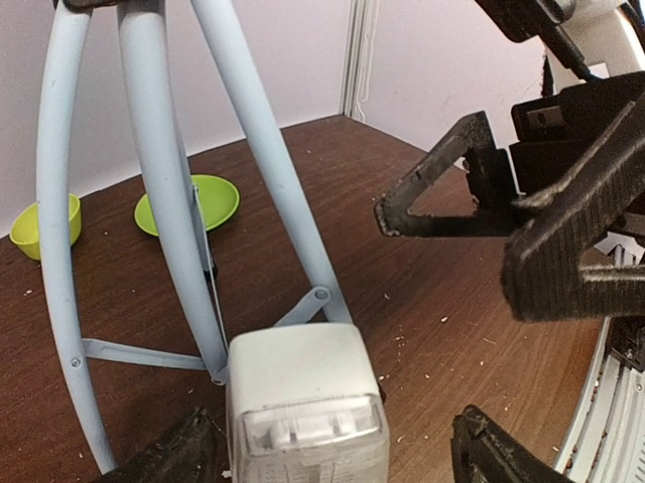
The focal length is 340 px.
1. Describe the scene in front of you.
I'm looking across a dark brown wood-grain surface with pale walls behind it. A pale blue tripod-like stand rises on the left, with a yellow-green bowl and a green plate behind it, and a white plastic object with a clear front section is close to me at the bottom. Black mechanical parts reach in from the right.
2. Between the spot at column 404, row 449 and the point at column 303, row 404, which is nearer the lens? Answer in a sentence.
In the depth comparison of the point at column 303, row 404 and the spot at column 404, row 449, the closer one is the point at column 303, row 404.
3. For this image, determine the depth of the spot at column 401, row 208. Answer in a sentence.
Relative to the camera, the spot at column 401, row 208 sits at a depth of 14.7cm.
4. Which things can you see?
I can see a pale blue stand with several legs, a yellow-green bowl, a green plate, a white plastic object with a clear part, and black mechanical parts on a brown surface.
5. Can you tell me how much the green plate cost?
No, I can't tell its price.
